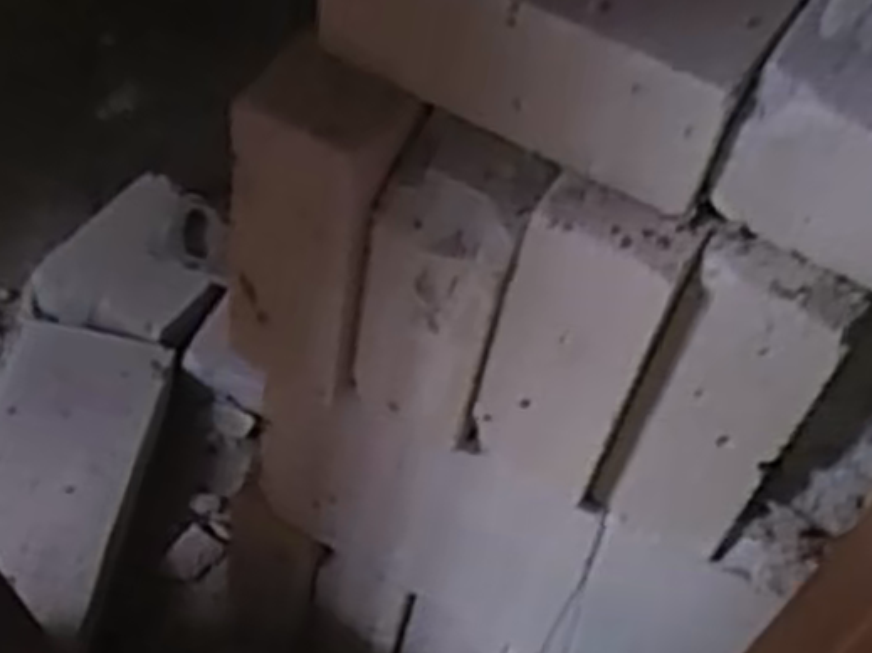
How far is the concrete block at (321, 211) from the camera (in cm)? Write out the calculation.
Opposite edges: (359, 67), (270, 382)
Physical size ≈ 17.3 cm
Apparent size = √((359 - 270)² + (382 - 67)²) = 327 px
Focal length ≈ 1310 px
Distance from the camera = focal length × physical size / apparent size = 1310 × 17.3 / 327 = 69.3 cm
